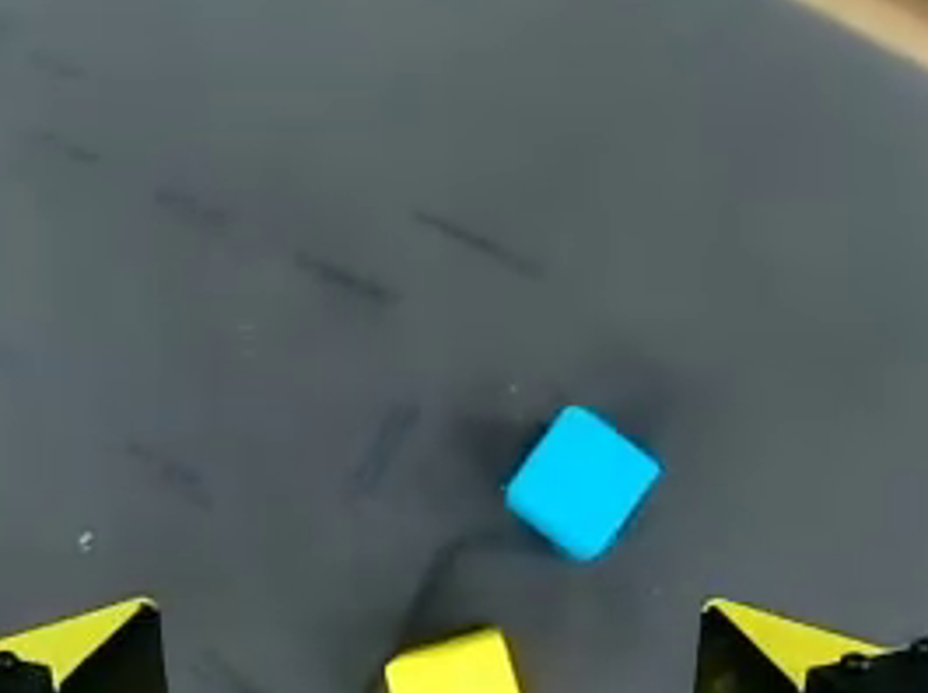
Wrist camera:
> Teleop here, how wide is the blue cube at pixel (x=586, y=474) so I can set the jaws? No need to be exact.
That'd be about 31 millimeters.
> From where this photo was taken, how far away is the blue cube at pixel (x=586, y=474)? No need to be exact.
I'd say 188 millimeters.
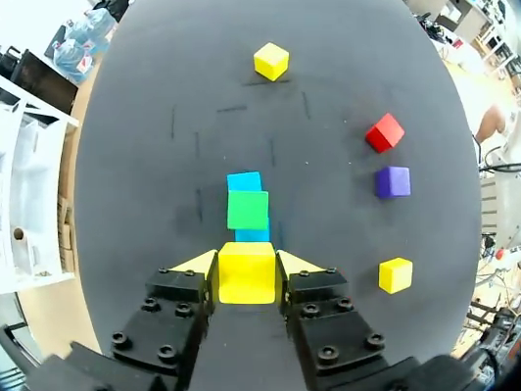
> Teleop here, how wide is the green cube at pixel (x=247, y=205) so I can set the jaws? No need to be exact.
That'd be about 30 millimeters.
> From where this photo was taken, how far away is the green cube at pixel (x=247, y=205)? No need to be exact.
I'd say 155 millimeters.
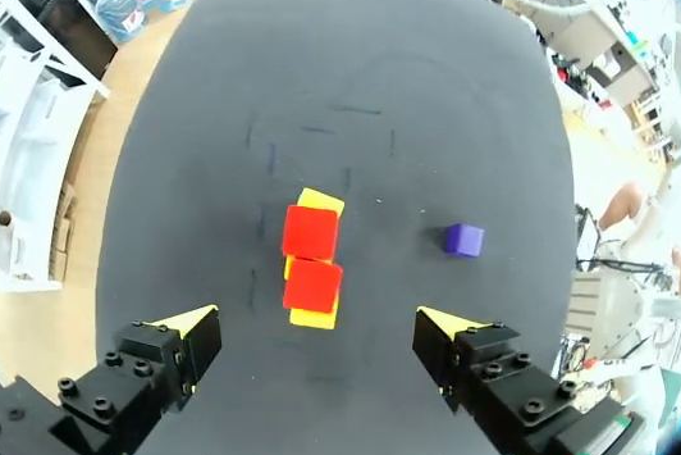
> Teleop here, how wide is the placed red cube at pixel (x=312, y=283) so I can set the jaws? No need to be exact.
That'd be about 31 millimeters.
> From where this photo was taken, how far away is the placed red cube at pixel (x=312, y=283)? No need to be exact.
I'd say 155 millimeters.
